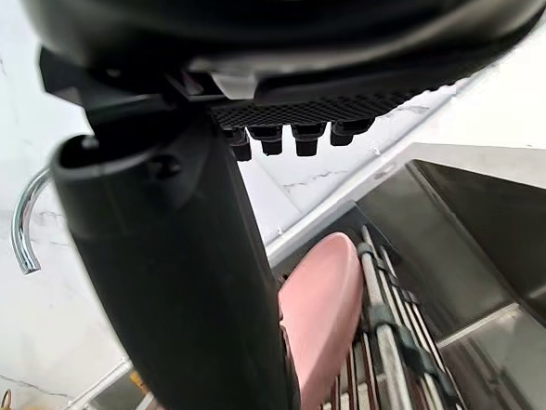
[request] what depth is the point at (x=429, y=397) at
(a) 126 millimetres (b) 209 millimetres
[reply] a
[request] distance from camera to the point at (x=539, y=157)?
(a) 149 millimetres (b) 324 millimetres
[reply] a
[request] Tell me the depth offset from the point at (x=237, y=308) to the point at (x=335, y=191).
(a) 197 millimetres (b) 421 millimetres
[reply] b
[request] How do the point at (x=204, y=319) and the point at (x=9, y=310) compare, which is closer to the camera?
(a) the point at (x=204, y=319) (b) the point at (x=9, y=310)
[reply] a
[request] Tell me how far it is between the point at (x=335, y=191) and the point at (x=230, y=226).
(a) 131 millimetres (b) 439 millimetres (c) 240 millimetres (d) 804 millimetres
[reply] b
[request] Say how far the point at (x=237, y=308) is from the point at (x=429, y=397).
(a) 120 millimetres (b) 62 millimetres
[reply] a
